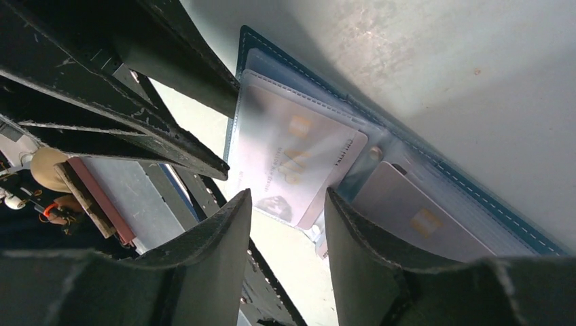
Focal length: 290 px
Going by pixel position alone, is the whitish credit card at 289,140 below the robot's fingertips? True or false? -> False
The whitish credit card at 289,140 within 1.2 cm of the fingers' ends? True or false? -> False
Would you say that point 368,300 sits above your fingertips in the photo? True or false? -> False
